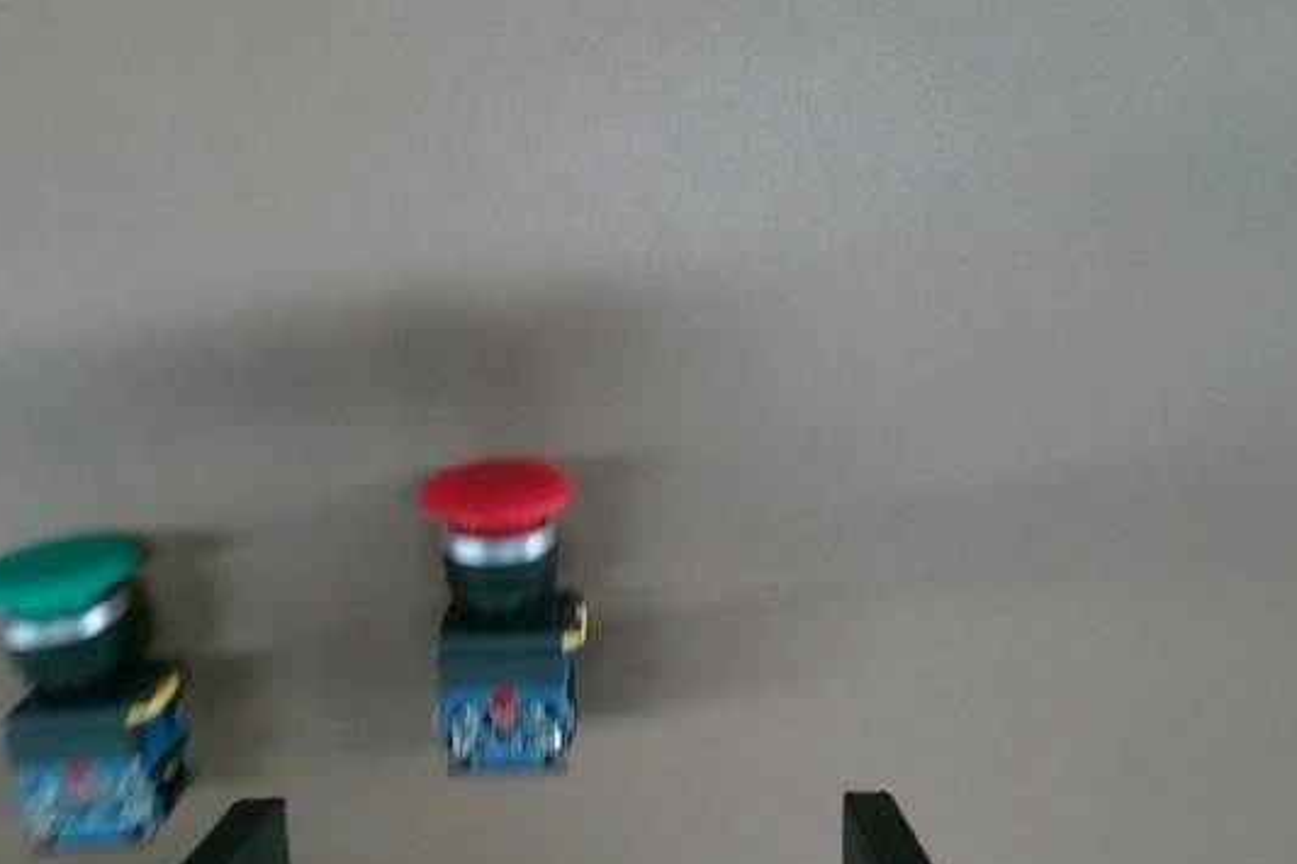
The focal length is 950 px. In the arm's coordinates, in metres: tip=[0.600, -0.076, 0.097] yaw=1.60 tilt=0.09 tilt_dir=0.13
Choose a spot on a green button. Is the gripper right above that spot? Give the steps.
Green button: at (76, 675)
Spot straight below the gripper: (580, 635)
Error right in the image ≈ -0.131 m
Error up in the image ≈ -0.009 m
Image right, in the arm's axes = (cos(yaw), sin(yaw)) = (cos(1.60), sin(1.60)) = (-0.029, 1.000)
Image up, in the arm's axes = (-sin(yaw), cos(yaw)) = (-1.000, -0.029)
Move = error right · image right + error up · image up = -0.131 · (-0.029, 1.000) + (-0.009) · (-1.000, -0.029) = (0.013, -0.131) m
Goal = tip + move = (0.600, -0.076) + (0.013, -0.131) = (0.613, -0.207) m
Length of the move = √(0.013² + (-0.131)²) = 0.132 m
Lined up (within 0.02 m)? 0.132 ≥ 0.02, so no
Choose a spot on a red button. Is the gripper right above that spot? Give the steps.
Red button: at (500, 614)
Spot straight below the gripper: (580, 635)
Error right in the image ≈ -0.021 m
Error up in the image ≈ 0.005 m
Image right, in the arm's axes = (cos(yaw), sin(yaw)) = (cos(1.60), sin(1.60)) = (-0.029, 1.000)
Image up, in the arm's axes = (-sin(yaw), cos(yaw)) = (-1.000, -0.029)
Move = error right · image right + error up · image up = -0.021 · (-0.029, 1.000) + 0.005 · (-1.000, -0.029) = (-0.004, -0.021) m
Goal = tip + move = (0.600, -0.076) + (-0.004, -0.021) = (0.596, -0.097) m
Length of the move = √((-0.004)² + (-0.021)²) = 0.021 m
Lined up (within 0.02 m)? 0.021 ≥ 0.02, so no
